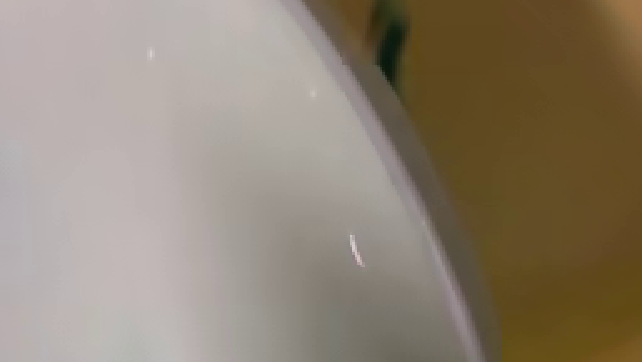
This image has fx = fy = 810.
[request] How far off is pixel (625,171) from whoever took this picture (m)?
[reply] Approx. 0.195m.
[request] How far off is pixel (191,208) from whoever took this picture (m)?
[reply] Approx. 0.124m.
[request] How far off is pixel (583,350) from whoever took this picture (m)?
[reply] Approx. 0.176m.
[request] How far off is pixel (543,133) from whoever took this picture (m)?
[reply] Approx. 0.204m.
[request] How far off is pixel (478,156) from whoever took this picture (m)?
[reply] Approx. 0.207m.
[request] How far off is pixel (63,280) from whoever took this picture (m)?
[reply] Approx. 0.142m.
